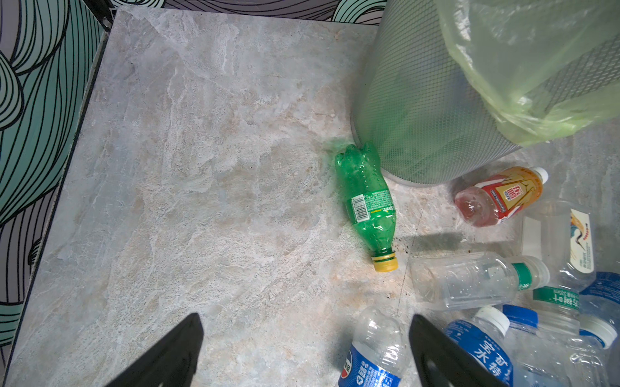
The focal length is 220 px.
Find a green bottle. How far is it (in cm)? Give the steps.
Location: (369, 203)
Edge pixels: (348, 214), (392, 201)
Size in the image = sqrt((392 - 348)^2 + (214 - 201)^2) = 46 px
Physical size ≈ 5.7 cm
Distance from the camera = focal length * physical size / size in the image = 220 * 5.7 / 46 = 27.3 cm
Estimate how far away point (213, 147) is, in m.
0.338
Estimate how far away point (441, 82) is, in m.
0.194
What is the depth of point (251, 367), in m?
0.260
